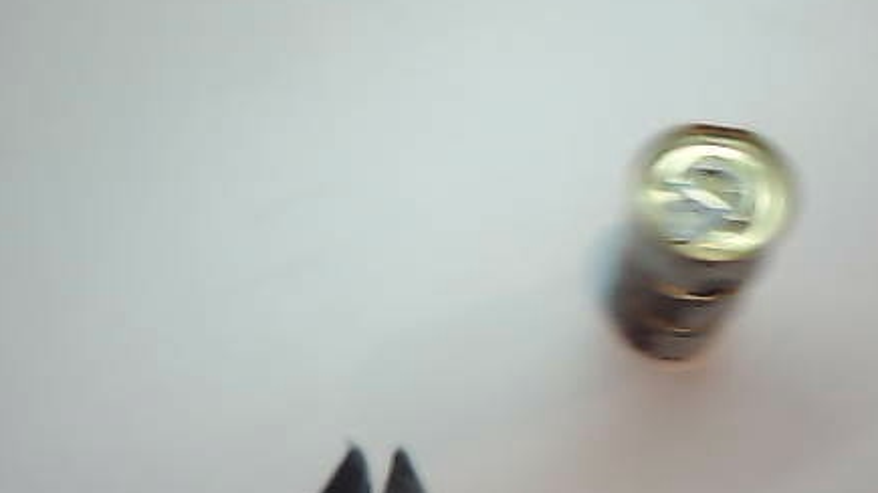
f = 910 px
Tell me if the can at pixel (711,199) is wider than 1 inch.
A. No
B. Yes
B. Yes
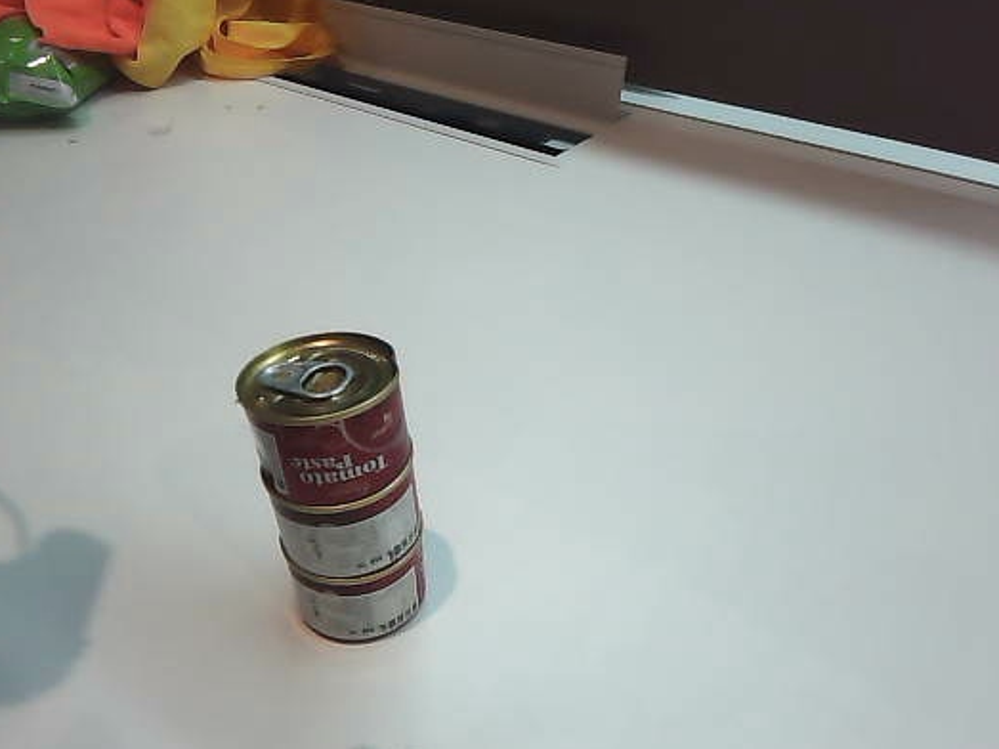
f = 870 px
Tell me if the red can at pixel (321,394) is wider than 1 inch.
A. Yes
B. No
A. Yes
